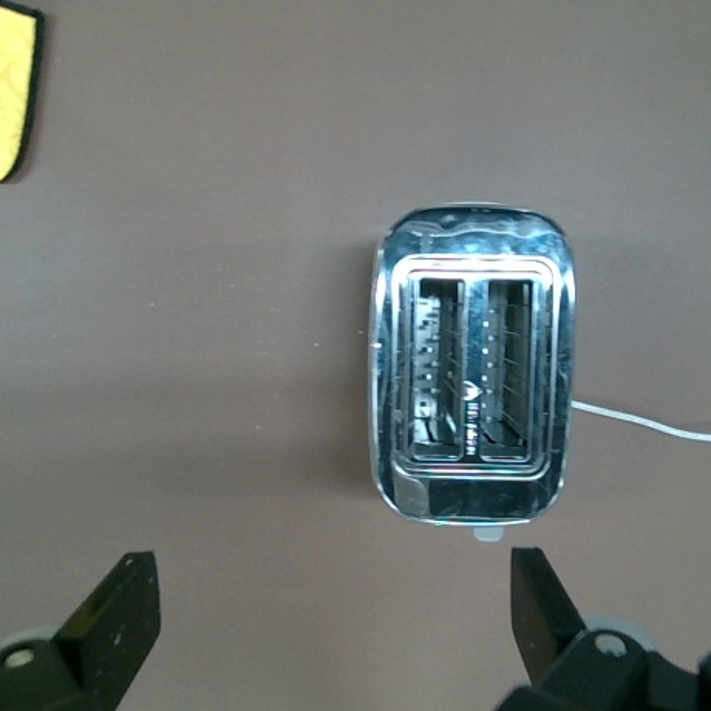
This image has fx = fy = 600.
The Euclidean distance from the gripper fingertips to the toaster at x=475, y=364 is 307 mm.
